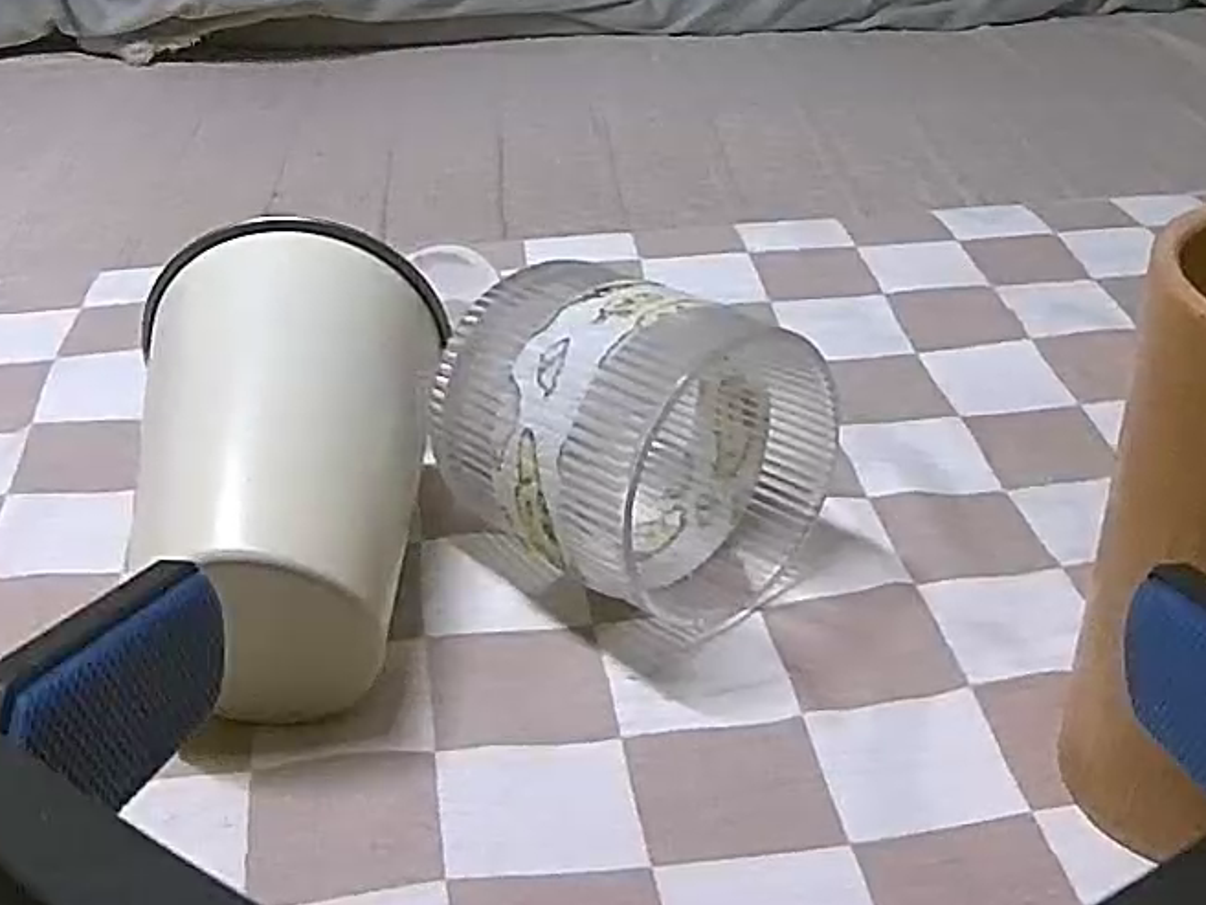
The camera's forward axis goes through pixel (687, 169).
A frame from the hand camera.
In millimetres, what is the displacement from the camera's optical center to the cream cup? Use the axes x right, y up, z forward.
=> (-85, -47, 287)
